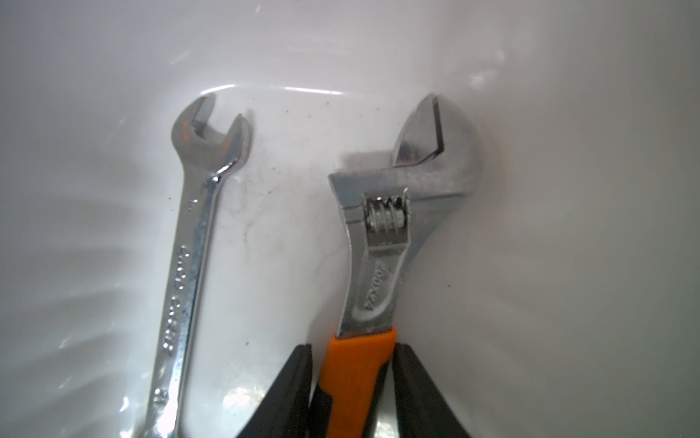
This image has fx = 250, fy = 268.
Q: what is distance of the plain open-end wrench seen at <189, 243> to the camera
[A] 3.9 inches [B] 2.1 inches
A: [A]
Q: Camera-to-adjustable wrench seen at <382, 234> range?
[A] 3.1 inches [B] 0.9 inches [C] 1.7 inches [D] 5.5 inches
A: [A]
Q: what is distance of point <296, 367> to the camera
[A] 3.2 inches [B] 1.7 inches
A: [A]
Q: Which has the lower depth value, point <265, 81> or point <357, 405>?
[A] point <265, 81> [B] point <357, 405>
A: [B]
